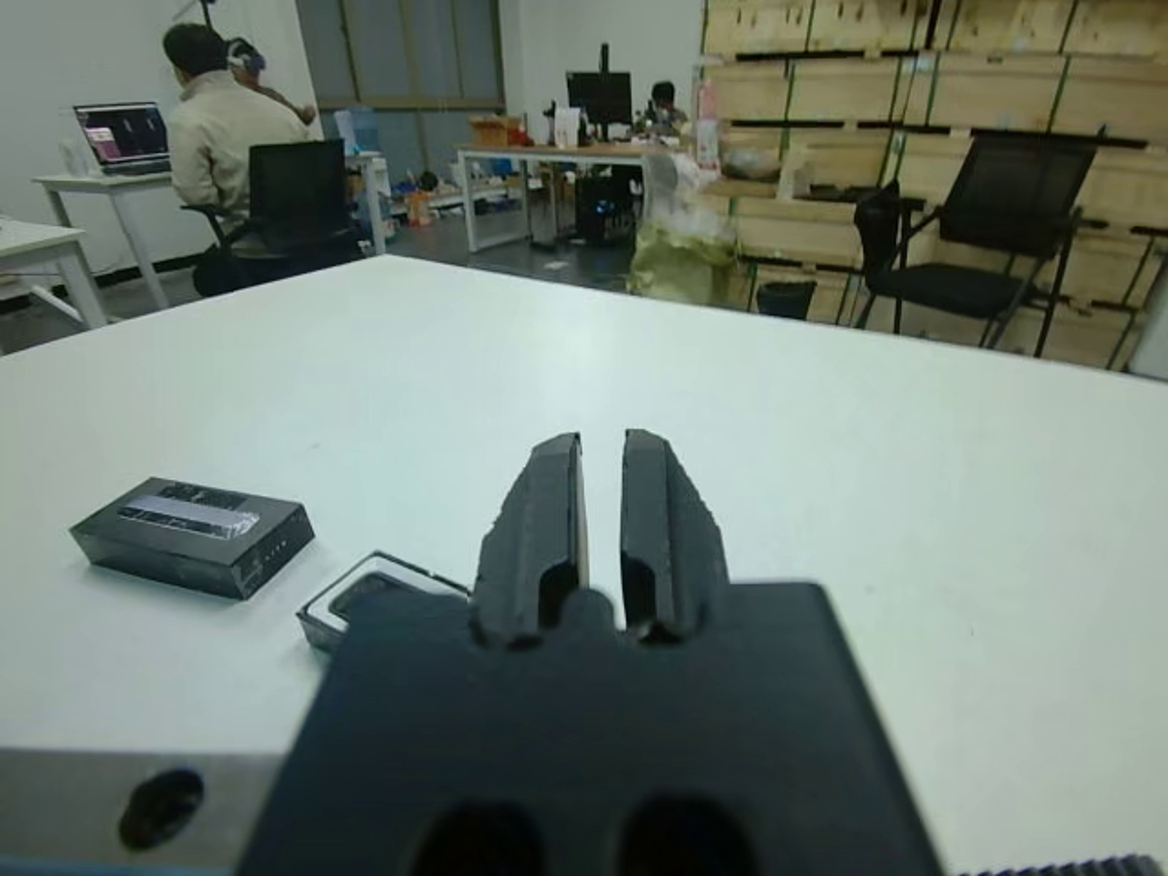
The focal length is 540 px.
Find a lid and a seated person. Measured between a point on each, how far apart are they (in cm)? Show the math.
Lid: pixel (192, 535), depth ≈ 28.7 cm
Seated person: pixel (219, 137), depth ≈ 165.8 cm
Difference in the image plane ≈ 144.2 cm
Depth difference = 165.8 − 28.7 = 137.1 cm
Distance = √(difference in the image plane² + depth difference²) = √(144.2² + 137.1²) = 199.0 cm
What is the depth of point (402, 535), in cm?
32.6
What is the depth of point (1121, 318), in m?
2.09
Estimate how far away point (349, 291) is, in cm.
75.5
